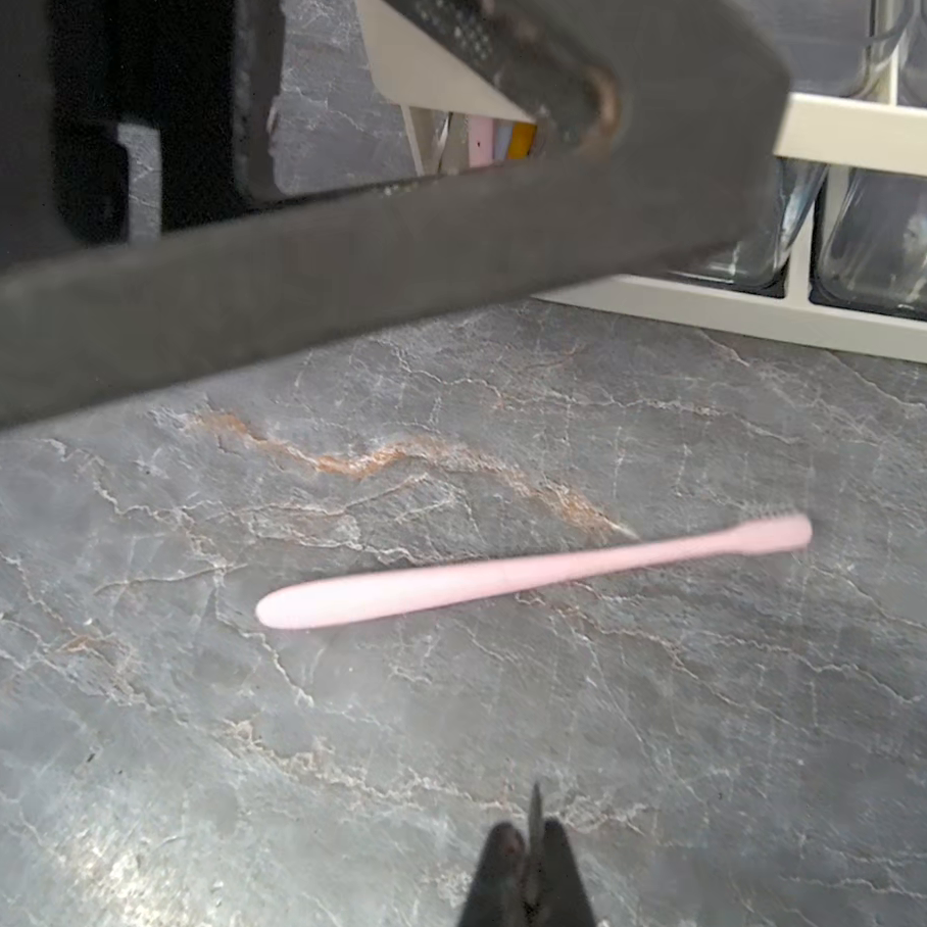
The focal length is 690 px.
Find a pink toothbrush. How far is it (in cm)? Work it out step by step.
Pixel: (332, 602)
Endpoints: (256, 614), (809, 525)
Span in pixels = √((809 − 256)² + (614 − 525)²) = 560 px
True span ≈ 19.6 cm
Distance from the camera = focal length × true span / span in pixels = 690 × 19.6 / 560 = 24.2 cm
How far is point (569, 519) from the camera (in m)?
0.246
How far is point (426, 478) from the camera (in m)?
0.255
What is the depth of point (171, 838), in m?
0.217
